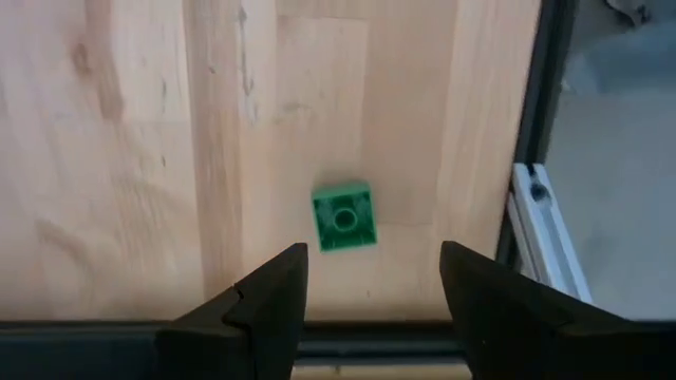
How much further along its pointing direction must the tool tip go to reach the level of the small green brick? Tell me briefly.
About 67 mm.

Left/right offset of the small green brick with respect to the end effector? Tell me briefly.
Something like 10 mm left.

